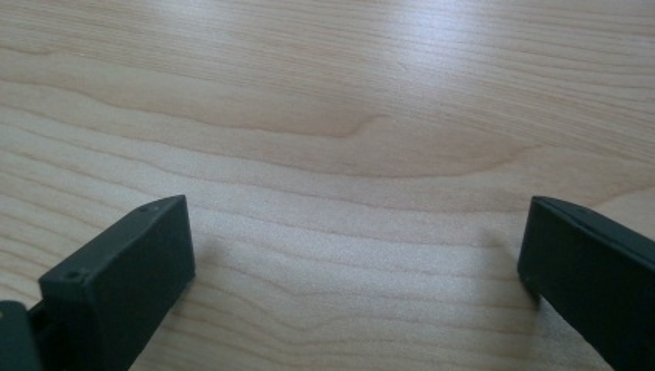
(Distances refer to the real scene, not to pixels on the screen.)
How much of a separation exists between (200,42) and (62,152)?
66mm

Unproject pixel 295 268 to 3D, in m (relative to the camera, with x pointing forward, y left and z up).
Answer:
(0.096, 0.009, -0.024)

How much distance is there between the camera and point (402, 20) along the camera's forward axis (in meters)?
0.14

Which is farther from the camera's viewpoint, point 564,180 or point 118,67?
point 118,67

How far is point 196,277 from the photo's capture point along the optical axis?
9.5 centimetres

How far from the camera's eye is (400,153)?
113 mm

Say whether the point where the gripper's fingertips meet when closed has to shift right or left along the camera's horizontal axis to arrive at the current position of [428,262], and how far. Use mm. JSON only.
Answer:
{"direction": "right", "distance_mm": 20}

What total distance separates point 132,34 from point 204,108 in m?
0.06

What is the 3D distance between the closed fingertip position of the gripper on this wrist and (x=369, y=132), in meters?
0.03

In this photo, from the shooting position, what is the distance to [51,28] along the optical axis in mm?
143

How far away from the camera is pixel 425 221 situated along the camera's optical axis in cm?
10.2

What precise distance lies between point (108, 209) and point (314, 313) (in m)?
0.07

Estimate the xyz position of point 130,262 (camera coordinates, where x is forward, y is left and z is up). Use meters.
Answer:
(0.061, 0.036, -0.014)

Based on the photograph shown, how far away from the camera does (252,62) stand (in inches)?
5.23

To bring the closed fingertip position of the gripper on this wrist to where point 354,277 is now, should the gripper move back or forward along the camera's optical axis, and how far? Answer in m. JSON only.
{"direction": "back", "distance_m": 0.017}

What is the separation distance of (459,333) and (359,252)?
3.4 centimetres

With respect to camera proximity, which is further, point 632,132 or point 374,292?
point 632,132

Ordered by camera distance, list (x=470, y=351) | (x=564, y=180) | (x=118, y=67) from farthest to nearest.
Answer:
(x=118, y=67), (x=564, y=180), (x=470, y=351)

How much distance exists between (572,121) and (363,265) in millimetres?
92

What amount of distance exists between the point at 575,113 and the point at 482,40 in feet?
0.15

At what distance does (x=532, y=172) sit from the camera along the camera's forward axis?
0.360ft

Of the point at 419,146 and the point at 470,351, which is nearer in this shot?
the point at 470,351

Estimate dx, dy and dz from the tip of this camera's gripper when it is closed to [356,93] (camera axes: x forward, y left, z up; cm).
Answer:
(1.3, -0.2, 4.1)

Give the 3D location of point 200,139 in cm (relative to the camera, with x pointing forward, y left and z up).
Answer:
(11.6, 4.4, 1.6)

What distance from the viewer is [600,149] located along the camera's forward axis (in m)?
0.11

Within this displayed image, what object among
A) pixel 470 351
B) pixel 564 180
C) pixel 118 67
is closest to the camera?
pixel 470 351

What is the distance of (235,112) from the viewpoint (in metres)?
0.12
